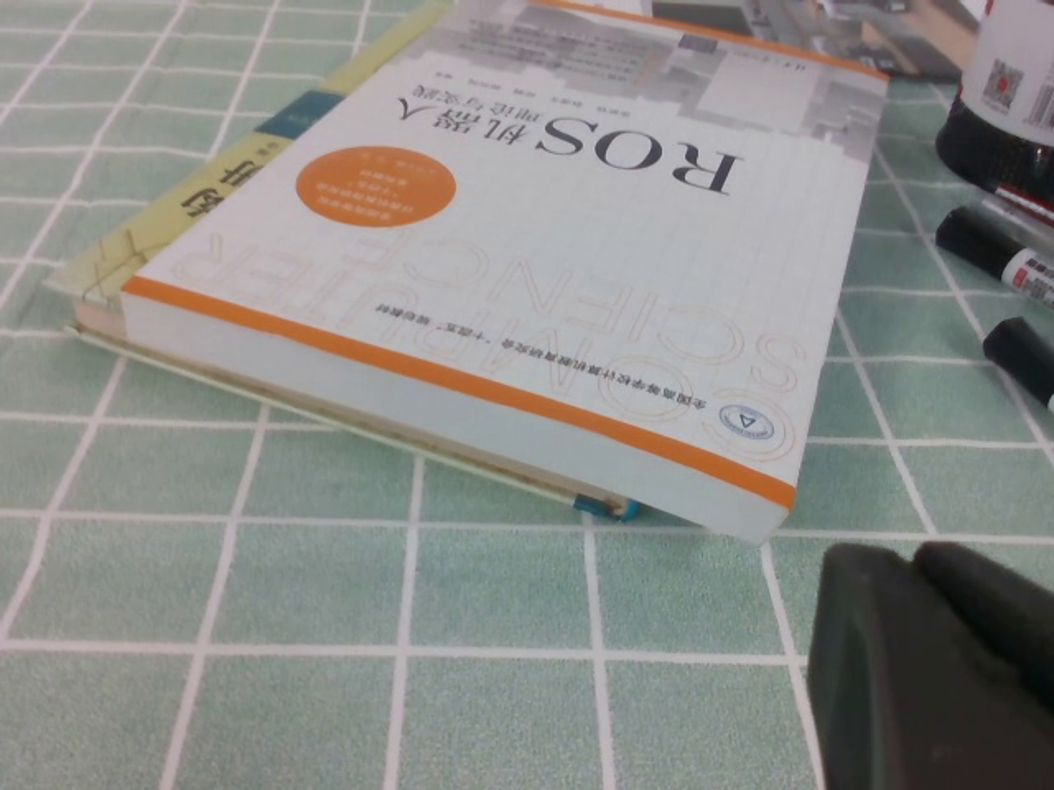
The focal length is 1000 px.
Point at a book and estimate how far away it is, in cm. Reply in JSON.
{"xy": [496, 265], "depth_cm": 30.2}
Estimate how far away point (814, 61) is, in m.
0.437
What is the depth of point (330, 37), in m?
0.511
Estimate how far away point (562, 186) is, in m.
0.344
